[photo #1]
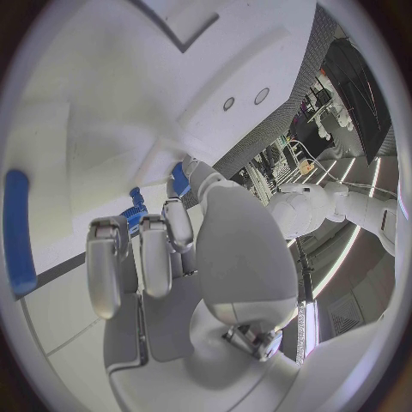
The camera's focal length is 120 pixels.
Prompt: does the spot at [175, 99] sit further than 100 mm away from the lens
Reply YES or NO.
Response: NO

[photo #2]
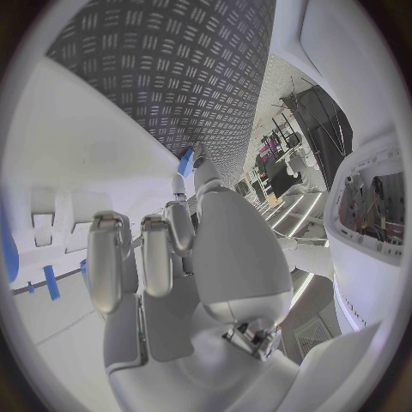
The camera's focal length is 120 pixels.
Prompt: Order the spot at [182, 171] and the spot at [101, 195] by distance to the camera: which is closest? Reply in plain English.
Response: Closer: the spot at [101, 195]

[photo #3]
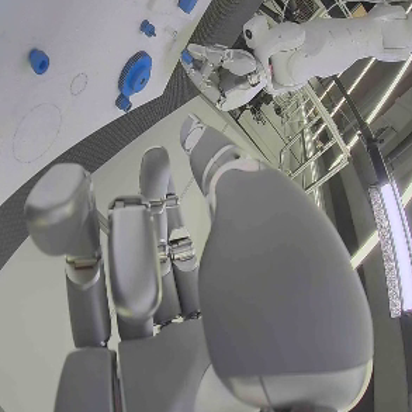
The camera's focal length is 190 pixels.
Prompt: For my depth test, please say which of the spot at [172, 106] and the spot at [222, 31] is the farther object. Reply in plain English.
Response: The spot at [172, 106], it's more distant.

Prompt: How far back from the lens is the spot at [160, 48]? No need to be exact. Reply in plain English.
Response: Maybe 272 mm.

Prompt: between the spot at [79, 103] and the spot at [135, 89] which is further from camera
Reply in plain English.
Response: The spot at [135, 89] is more distant.

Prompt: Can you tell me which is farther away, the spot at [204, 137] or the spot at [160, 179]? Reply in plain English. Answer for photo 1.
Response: The spot at [160, 179], by depth.

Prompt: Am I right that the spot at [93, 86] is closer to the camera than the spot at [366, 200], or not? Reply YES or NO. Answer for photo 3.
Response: YES

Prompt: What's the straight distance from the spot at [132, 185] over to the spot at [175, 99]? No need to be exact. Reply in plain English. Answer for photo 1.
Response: Just about 89 mm.

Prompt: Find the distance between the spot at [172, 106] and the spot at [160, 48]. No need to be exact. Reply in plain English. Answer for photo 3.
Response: I'd say 305 mm.

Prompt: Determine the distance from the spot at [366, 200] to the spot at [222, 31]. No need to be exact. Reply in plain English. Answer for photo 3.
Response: Close to 2550 mm.

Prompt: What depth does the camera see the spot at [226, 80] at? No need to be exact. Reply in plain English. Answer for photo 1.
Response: The depth is 67 mm.

